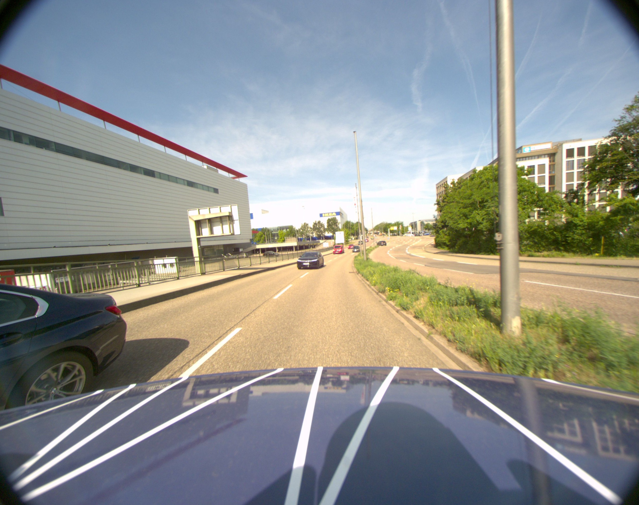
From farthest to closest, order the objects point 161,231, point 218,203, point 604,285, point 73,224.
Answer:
point 218,203 > point 161,231 > point 73,224 > point 604,285

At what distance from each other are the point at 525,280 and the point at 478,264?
900 centimetres

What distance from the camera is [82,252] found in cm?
3308

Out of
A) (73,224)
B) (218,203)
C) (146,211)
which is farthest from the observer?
(218,203)

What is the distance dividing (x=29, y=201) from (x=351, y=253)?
168ft

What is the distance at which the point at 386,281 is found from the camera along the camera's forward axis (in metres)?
7.73

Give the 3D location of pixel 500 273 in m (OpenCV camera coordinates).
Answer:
(2.49, 0.25, 3.11)

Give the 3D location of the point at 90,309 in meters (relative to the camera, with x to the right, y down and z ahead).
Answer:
(-2.92, 0.69, 2.85)

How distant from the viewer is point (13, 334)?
2.00m

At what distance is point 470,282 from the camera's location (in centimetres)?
900

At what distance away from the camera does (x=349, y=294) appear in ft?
29.0

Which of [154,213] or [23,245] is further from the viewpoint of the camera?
[154,213]

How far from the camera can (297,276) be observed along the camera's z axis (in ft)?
49.8

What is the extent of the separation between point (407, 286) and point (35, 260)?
50.5m

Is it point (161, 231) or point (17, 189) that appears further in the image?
point (161, 231)

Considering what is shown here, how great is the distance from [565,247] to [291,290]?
22.4 metres

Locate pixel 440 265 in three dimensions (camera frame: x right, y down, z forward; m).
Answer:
(9.38, 0.86, 17.52)

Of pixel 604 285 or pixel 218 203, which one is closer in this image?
pixel 604 285

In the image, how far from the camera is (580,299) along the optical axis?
5.77 m

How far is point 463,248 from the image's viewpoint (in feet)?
107

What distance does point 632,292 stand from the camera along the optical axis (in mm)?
6409

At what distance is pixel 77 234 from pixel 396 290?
5132 centimetres

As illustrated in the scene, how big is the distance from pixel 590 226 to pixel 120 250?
58.0 meters
